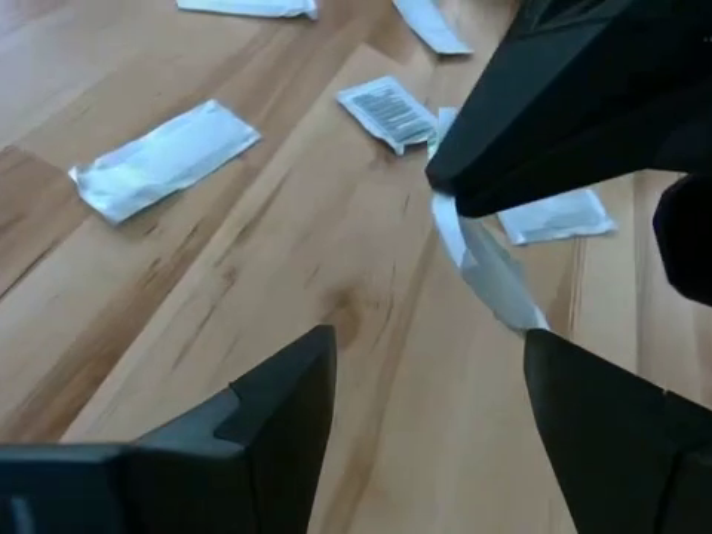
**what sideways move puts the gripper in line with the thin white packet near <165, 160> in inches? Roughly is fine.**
5 inches left

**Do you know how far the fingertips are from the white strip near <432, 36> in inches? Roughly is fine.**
13 inches

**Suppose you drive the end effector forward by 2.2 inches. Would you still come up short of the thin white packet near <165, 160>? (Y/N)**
Y

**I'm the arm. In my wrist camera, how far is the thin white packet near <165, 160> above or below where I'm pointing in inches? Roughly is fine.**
1 inch up

